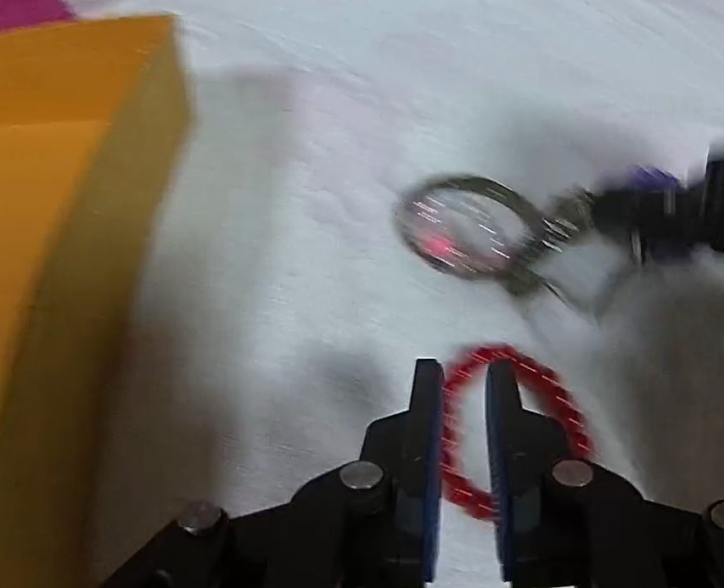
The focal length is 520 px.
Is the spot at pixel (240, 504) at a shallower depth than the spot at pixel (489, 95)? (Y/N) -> Y.
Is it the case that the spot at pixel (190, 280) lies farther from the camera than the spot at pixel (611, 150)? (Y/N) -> N.
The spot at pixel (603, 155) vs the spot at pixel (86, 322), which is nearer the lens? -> The spot at pixel (86, 322).
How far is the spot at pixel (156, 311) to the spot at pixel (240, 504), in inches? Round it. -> Roughly 3 inches.
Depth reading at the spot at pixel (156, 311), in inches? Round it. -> Roughly 8 inches.
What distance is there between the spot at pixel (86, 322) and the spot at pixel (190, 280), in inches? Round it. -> Roughly 2 inches.
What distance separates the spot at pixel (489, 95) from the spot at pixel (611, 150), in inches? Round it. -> Roughly 3 inches.
